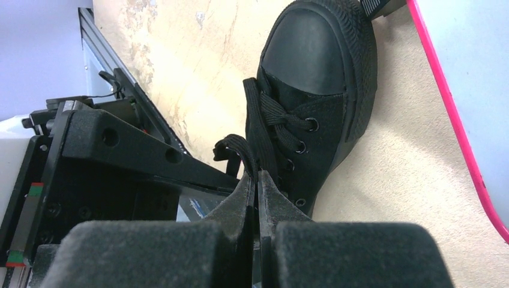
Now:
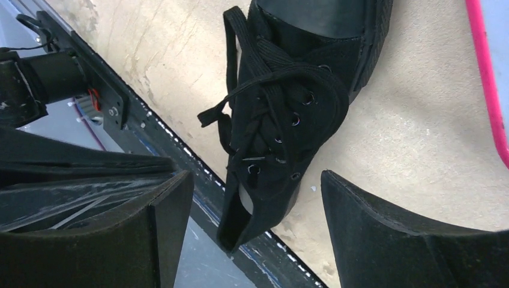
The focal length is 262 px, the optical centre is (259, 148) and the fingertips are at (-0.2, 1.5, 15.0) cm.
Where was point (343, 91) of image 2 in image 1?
[332, 142]
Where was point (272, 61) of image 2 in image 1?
[269, 113]
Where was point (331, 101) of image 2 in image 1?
[321, 149]
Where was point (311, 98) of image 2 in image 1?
[302, 146]
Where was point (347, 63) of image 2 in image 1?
[332, 116]
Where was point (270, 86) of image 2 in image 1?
[267, 134]
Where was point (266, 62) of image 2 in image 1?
[264, 114]
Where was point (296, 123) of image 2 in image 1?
[290, 169]
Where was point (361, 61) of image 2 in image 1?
[347, 115]
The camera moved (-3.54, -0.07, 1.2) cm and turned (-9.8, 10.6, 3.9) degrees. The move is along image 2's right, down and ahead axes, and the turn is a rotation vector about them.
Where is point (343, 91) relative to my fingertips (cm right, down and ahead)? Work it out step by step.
In image 1: (332, 142)
Lens distortion: small
Without the rotation = (332, 142) rotated by (9.8, -10.6, -3.9) degrees = (281, 94)
Disparity in x = 281 - 343 = -62 px
Pixels from centre = 281 - 259 = 22 px
Depth = (focal length * move right - pixels from centre * move ahead) / disparity = (262 * (-3.54) - 22 * 1.2) / (-62) = (-927.48 - 26.4) / (-62) = -953.88 / (-62) = 15.4 cm
Right of the camera = (x - centre x) * depth / focal length = (343 - 259) * 15.4 / 262 = 4.9 cm
Down from the camera = (y - centre y) * depth / focal length = (91 - 148) * 15.4 / 262 = -3.4 cm
Offset = (right, down, depth) - fingertips = (4.9, -3.4, 15.4) - (-0.2, 1.5, 15.0) = (5.1, -4.9, 0.4) cm
Between the fingers? no
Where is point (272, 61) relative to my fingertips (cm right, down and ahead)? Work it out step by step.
In image 1: (269, 113)
Lens distortion: small
Without the rotation = (269, 113) rotated by (9.8, -10.6, -3.9) degrees = (215, 66)
Disparity in x = 215 - 272 = -57 px
Pixels from centre = 215 - 259 = -44 px
Depth = (focal length * move right - pixels from centre * move ahead) / disparity = (262 * (-3.54) - (-44) * 1.2) / (-57) = (-927.48 - (-52.8)) / (-57) = -874.68 / (-57) = 15.3 cm
Right of the camera = (x - centre x) * depth / focal length = (272 - 259) * 15.3 / 262 = 0.8 cm
Down from the camera = (y - centre y) * depth / focal length = (61 - 148) * 15.3 / 262 = -5.1 cm
Offset = (right, down, depth) - fingertips = (0.8, -5.1, 15.3) - (-0.2, 1.5, 15.0) = (1.0, -6.6, 0.3) cm
Between the fingers? no
